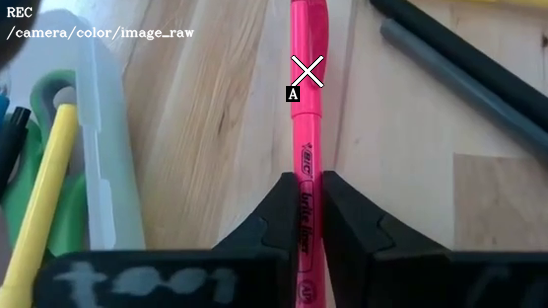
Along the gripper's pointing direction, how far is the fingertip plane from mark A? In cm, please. 1.8 centimetres
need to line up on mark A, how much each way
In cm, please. 0.2 centimetres left, 3.7 centimetres up
